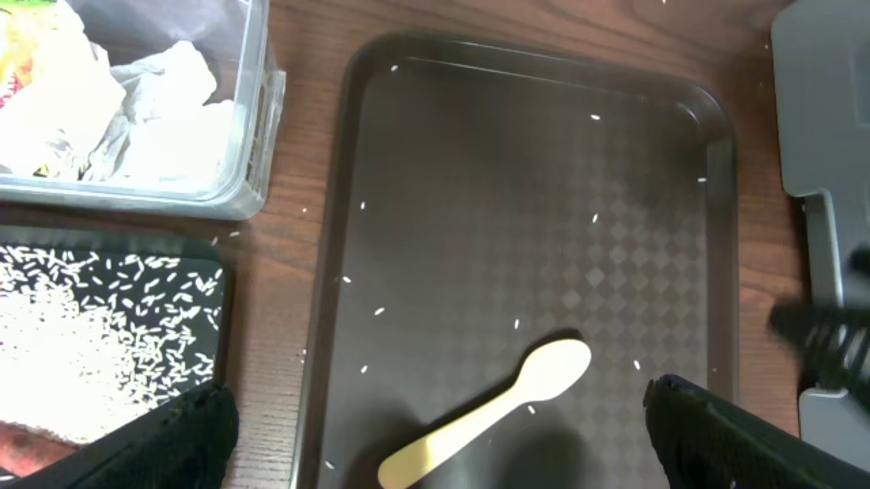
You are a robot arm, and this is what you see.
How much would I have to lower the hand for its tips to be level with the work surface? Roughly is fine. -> Approx. 20 centimeters.
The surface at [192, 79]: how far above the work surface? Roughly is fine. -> Approx. 2 centimeters.
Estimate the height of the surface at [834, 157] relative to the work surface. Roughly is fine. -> Approx. 4 centimeters.
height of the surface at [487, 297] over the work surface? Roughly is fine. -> Approx. 0 centimeters.
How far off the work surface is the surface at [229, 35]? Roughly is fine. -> Approx. 3 centimeters.
